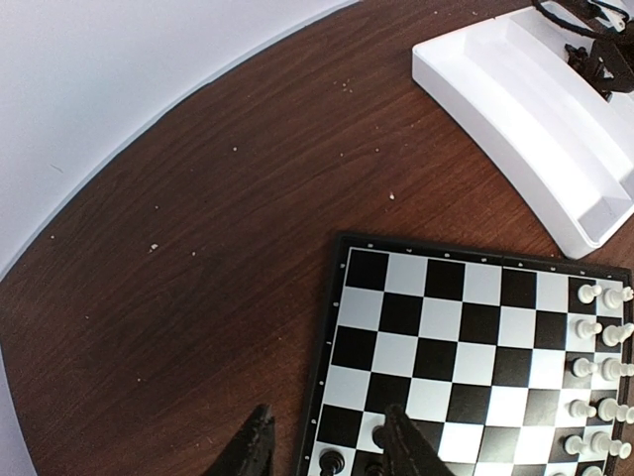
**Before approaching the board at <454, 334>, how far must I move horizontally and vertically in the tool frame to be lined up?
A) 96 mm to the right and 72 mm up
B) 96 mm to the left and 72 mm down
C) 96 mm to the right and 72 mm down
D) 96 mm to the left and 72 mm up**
C

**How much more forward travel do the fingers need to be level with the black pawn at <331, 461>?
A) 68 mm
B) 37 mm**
A

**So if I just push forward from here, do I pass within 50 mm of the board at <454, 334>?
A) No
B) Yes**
A

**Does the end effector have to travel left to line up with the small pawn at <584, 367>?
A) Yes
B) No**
B

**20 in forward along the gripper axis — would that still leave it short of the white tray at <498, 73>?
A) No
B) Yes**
A

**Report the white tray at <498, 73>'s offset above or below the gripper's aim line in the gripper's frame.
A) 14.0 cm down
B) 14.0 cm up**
B

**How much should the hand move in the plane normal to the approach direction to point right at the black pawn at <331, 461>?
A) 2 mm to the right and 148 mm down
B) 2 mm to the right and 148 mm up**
A

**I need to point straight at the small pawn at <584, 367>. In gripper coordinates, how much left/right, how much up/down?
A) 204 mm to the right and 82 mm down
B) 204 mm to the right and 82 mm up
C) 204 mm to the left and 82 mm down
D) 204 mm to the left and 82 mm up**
A

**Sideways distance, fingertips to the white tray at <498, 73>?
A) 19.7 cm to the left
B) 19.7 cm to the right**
B

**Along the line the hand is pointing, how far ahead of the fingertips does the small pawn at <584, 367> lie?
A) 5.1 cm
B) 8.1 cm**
B

